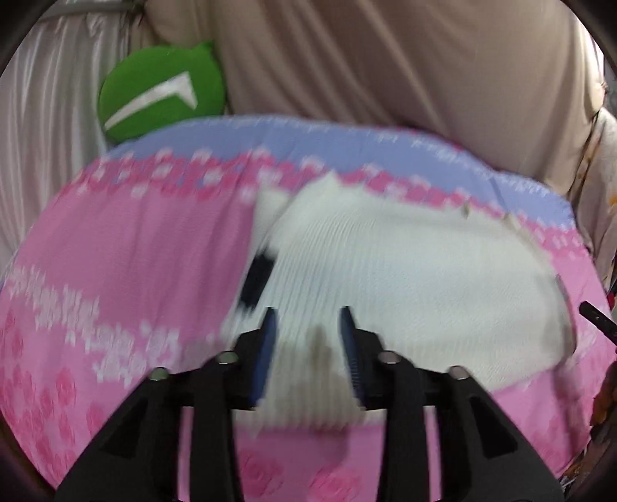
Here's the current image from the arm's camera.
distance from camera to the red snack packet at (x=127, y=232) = Not in this picture
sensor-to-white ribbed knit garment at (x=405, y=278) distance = 20 centimeters
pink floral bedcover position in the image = (x=116, y=251)
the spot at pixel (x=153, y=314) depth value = 19 centimeters
